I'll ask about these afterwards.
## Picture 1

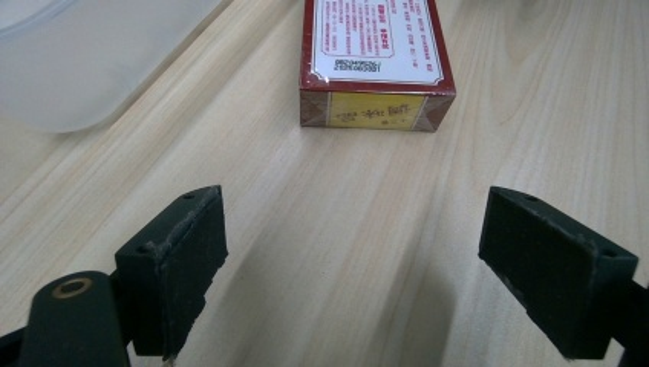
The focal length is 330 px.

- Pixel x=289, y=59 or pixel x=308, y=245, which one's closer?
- Pixel x=308, y=245.
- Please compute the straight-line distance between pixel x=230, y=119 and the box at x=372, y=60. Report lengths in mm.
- 64mm.
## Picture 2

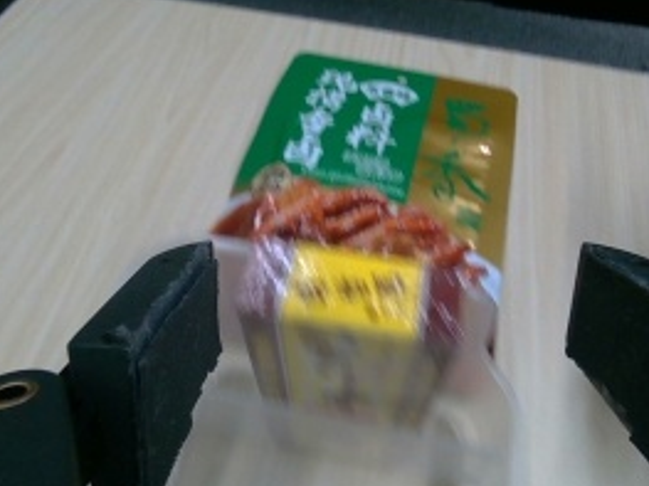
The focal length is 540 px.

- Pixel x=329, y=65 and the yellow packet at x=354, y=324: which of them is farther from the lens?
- Pixel x=329, y=65.
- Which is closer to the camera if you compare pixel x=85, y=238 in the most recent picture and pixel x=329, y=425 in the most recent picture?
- Pixel x=329, y=425 in the most recent picture.
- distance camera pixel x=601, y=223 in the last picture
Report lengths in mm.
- 306mm.
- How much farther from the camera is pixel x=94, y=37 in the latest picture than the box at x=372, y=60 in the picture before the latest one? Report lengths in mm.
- 275mm.
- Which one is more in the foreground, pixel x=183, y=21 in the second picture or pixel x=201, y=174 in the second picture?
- Pixel x=201, y=174 in the second picture.
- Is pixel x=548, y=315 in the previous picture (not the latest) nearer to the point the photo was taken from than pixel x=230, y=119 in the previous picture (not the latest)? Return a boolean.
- True
